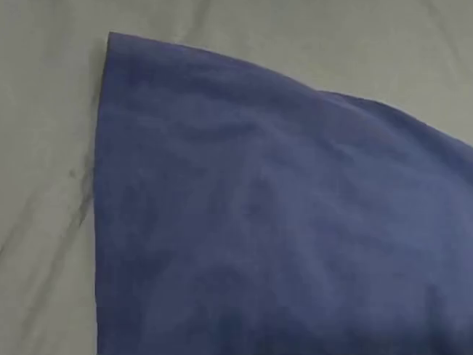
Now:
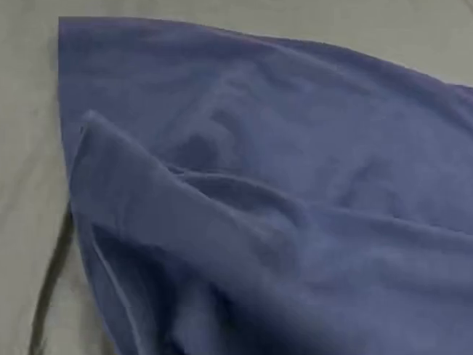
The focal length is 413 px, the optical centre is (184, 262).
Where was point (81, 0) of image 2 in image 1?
[122, 19]
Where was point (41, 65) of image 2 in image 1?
[77, 100]
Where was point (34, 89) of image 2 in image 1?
[69, 130]
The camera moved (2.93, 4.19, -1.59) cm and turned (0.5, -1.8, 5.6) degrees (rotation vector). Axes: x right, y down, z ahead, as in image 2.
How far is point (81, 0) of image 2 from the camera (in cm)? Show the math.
Match in image 1: (122, 19)
Lens distortion: too large to triangulate
Depth by eye ≈ 27.4 cm
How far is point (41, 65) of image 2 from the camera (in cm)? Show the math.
Match in image 1: (77, 100)
Lens distortion: too large to triangulate
Depth by eye ≈ 23.4 cm
